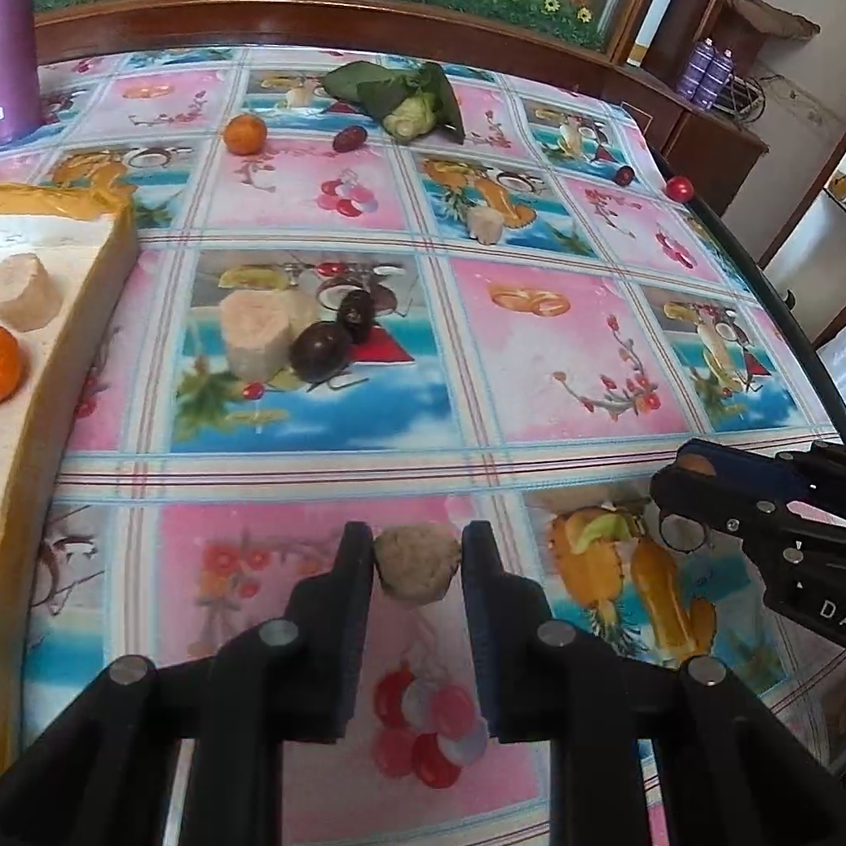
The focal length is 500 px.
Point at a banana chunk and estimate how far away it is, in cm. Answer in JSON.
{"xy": [256, 333], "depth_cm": 18.7}
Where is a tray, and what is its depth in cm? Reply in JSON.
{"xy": [6, 499], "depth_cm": 11.7}
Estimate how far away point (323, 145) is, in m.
0.345
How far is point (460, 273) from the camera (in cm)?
28.2
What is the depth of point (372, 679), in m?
0.150
